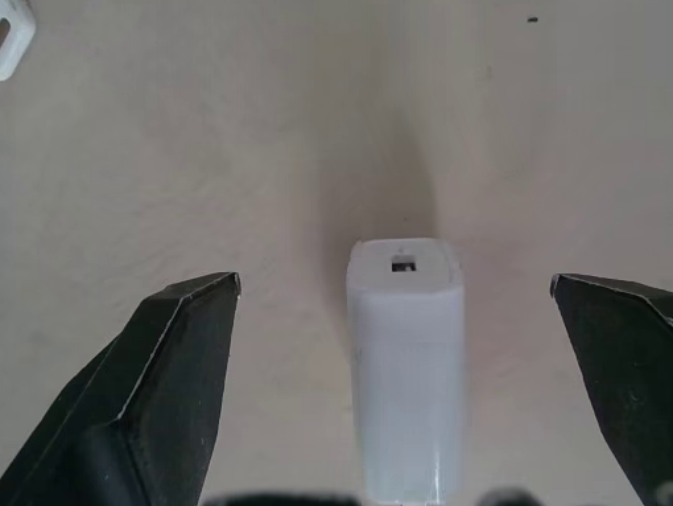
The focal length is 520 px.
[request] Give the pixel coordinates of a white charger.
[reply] <404, 362>
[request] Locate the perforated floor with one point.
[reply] perforated floor not visible
